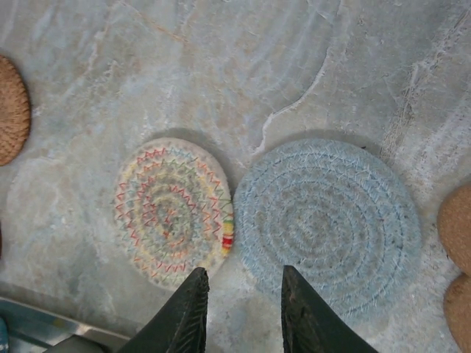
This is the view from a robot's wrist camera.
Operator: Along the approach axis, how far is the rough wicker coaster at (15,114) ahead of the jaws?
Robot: 0.186 m
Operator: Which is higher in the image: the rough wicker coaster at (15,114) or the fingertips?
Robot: The rough wicker coaster at (15,114)
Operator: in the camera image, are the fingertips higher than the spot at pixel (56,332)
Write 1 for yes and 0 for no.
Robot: 1
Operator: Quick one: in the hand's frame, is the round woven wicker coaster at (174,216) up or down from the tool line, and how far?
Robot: Down: 0.039 m
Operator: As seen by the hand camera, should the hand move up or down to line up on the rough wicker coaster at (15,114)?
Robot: Up
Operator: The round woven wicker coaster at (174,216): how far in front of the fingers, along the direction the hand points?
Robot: 0.096 m
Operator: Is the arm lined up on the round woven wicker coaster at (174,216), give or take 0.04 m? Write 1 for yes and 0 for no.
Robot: 0
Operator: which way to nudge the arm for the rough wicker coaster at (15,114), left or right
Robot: Left
